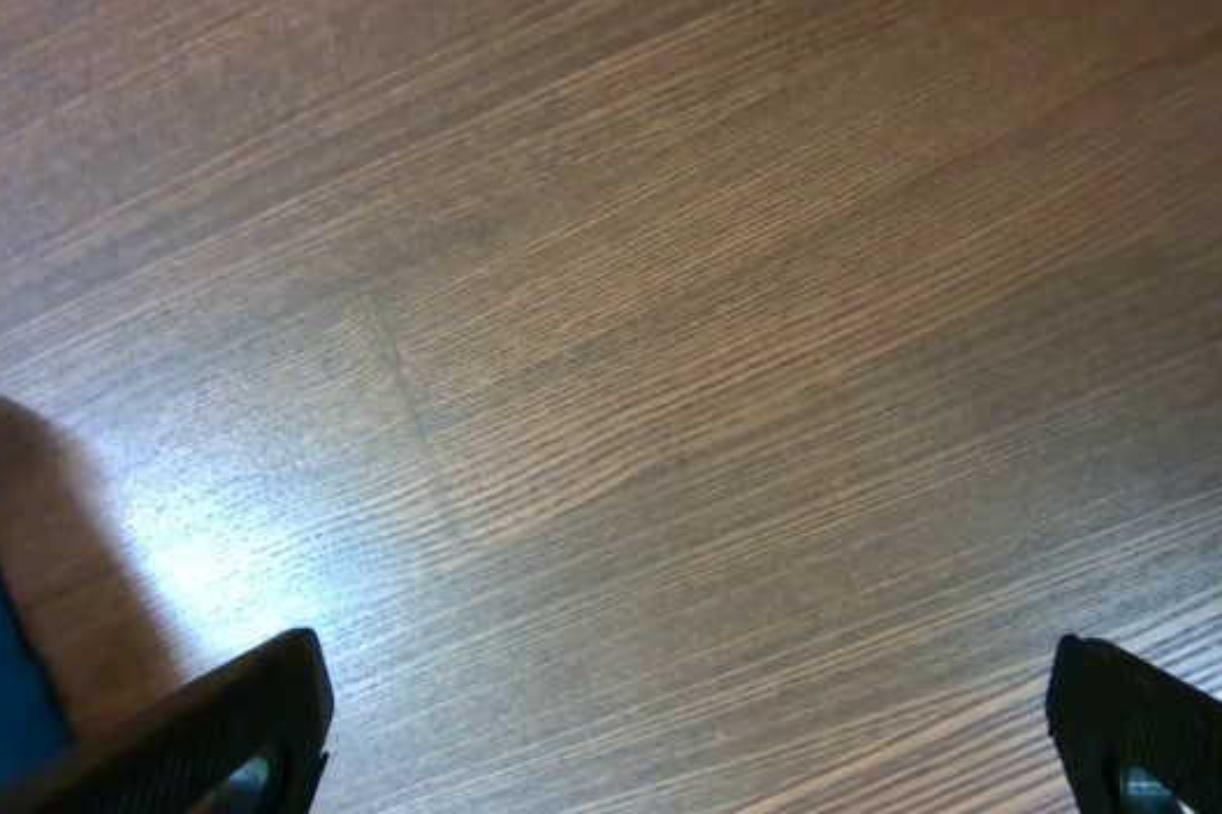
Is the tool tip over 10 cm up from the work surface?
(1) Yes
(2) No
1

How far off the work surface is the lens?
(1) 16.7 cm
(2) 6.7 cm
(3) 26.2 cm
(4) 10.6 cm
3

